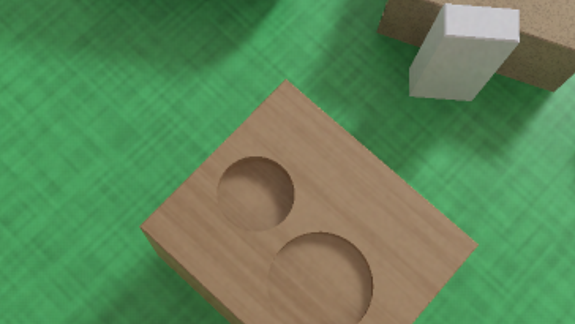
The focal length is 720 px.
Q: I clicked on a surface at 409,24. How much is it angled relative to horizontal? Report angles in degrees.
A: 90
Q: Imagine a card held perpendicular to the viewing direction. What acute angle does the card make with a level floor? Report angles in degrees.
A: 18
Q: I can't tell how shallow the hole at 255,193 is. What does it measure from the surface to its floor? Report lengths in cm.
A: 0.8
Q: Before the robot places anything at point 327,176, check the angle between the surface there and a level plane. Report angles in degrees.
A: 0
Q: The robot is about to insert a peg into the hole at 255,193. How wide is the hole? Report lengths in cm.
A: 3.3
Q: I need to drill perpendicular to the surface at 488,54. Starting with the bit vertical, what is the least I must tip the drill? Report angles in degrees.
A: 90
